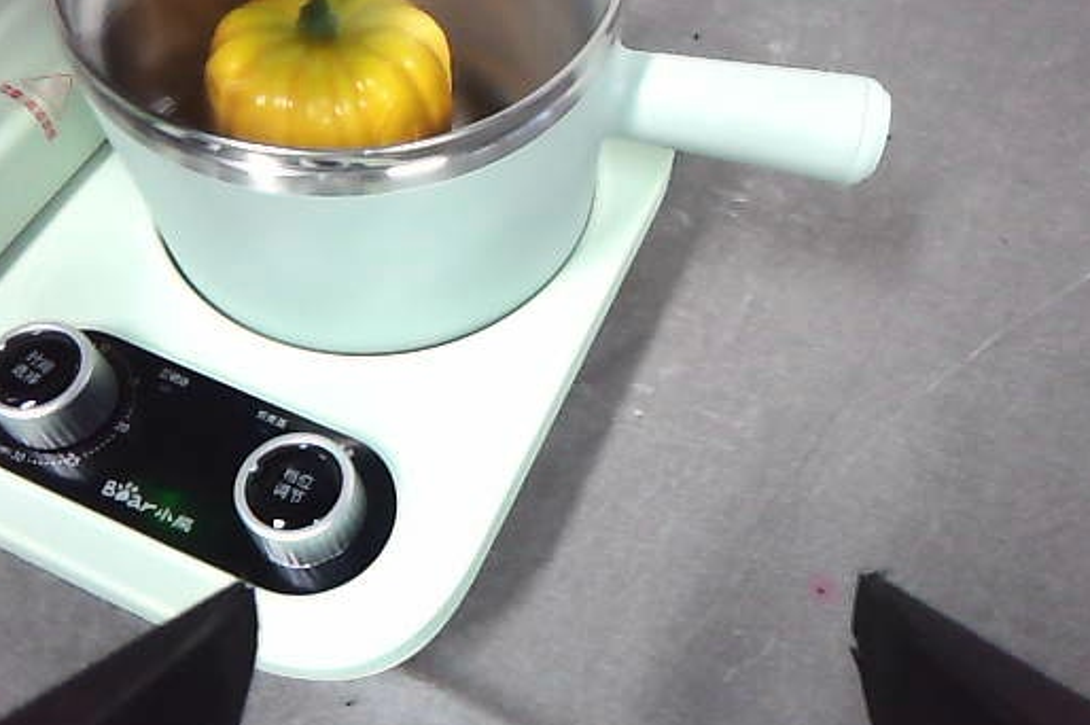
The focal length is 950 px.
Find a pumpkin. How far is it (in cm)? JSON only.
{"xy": [327, 62], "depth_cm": 30.2}
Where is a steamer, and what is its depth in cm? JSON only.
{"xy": [391, 236], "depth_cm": 25.7}
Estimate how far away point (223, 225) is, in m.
0.260
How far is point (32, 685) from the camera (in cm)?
30.8
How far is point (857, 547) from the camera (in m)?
0.346
